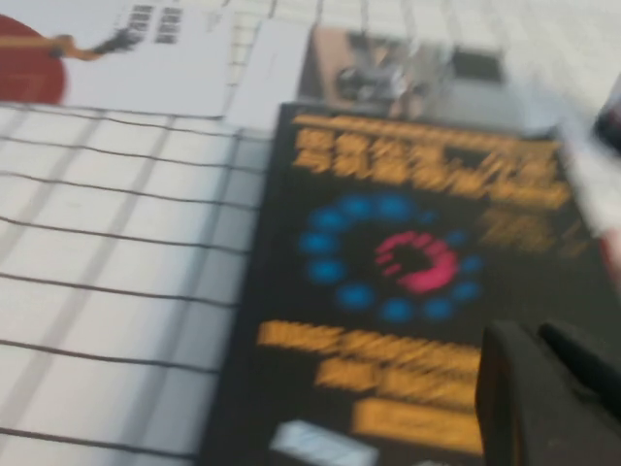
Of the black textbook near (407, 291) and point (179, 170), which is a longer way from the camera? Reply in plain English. The farther one is point (179, 170).
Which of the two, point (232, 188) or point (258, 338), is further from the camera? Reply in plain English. The farther one is point (232, 188).
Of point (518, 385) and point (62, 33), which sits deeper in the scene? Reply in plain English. Point (62, 33) is the more distant one.
